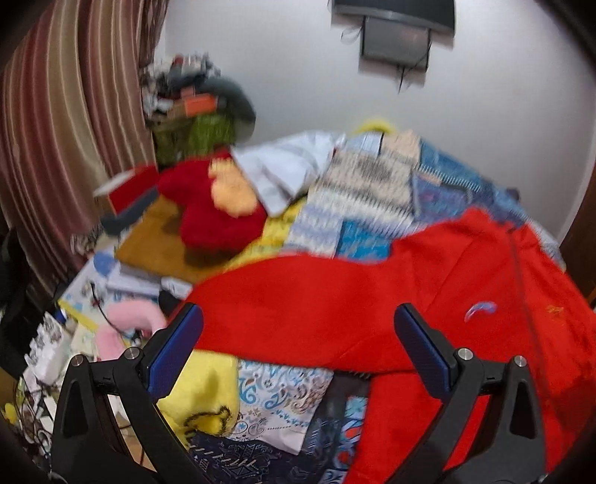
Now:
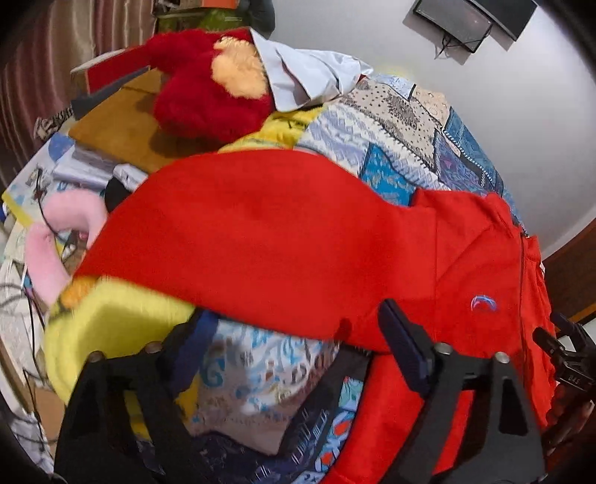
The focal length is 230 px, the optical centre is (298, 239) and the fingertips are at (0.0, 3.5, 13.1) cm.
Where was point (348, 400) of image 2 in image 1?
[353, 412]
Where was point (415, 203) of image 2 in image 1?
[392, 253]
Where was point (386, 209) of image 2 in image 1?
[363, 270]
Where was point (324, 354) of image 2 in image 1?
[320, 378]
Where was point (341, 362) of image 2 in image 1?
[340, 384]
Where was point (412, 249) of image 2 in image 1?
[392, 293]
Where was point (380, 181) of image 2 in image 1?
[356, 249]
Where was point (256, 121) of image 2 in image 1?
[257, 228]
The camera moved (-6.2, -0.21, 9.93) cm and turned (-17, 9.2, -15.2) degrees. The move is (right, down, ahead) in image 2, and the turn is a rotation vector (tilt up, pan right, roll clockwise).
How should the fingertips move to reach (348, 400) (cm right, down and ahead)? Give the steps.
Match in image 1: (353, 412)
Lens distortion: too large to triangulate
Depth by eye ≈ 15.9 cm
Right of the camera ≈ 4.3 cm
Down from the camera ≈ 13.9 cm
From the fingertips = (right, down, depth) − fingertips = (4.3, 13.9, 15.9) − (0.0, 3.5, 13.1) = (4.3, 10.4, 2.8) cm
Between the fingers? no
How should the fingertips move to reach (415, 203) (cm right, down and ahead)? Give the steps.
Match in image 1: (392, 253)
Lens distortion: too large to triangulate
Depth by eye ≈ 29.6 cm
Right of the camera ≈ 16.8 cm
Down from the camera ≈ -5.2 cm
From the fingertips = (right, down, depth) − fingertips = (16.8, -5.2, 29.6) − (0.0, 3.5, 13.1) = (16.8, -8.7, 16.5) cm
Between the fingers? no
